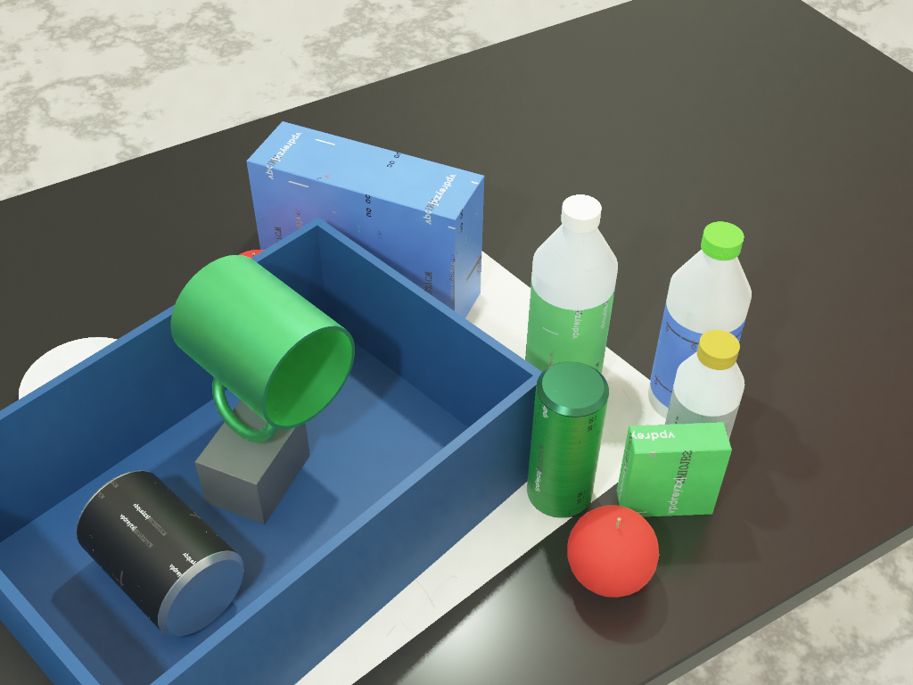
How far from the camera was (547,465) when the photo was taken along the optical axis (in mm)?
841

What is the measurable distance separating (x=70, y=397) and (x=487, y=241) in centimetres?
44.9

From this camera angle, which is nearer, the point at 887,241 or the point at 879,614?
the point at 887,241

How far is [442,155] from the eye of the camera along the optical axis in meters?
1.214

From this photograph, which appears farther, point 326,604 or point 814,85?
point 814,85

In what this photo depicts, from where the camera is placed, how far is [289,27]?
2960 mm

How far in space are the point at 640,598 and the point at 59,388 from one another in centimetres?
46.2

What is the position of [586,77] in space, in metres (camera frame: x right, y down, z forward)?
(0.154, -0.315, 1.321)

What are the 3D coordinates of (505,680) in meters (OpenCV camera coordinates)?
(0.035, 0.241, 0.793)

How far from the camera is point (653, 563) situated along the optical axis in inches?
31.99

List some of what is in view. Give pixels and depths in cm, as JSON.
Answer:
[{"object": "bottle", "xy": [700, 306], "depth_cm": 86.0}, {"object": "box", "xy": [374, 206], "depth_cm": 94.8}]

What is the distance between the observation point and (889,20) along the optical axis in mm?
3007

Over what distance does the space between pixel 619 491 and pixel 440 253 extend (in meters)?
0.251

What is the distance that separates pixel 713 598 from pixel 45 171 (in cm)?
211.0

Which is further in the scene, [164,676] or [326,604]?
[326,604]

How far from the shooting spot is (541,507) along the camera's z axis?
88.2cm

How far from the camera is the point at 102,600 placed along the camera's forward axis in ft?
2.724

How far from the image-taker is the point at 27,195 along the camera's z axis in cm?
116.0
